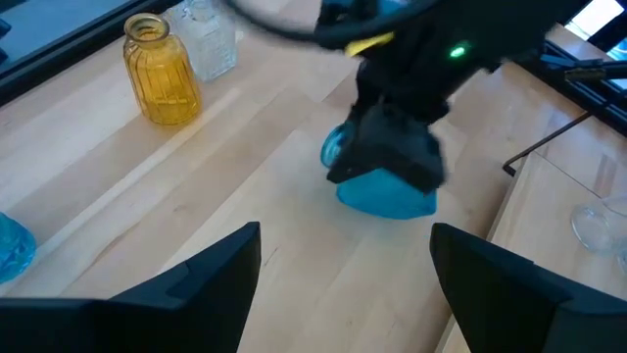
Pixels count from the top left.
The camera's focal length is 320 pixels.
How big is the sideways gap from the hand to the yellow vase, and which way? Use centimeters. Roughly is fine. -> Should be 16 centimetres to the left.
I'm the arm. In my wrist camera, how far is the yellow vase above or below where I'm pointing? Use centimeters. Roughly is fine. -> A correction of 6 centimetres up.
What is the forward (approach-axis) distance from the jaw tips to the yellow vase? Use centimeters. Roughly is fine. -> 21 centimetres from the fingertips.
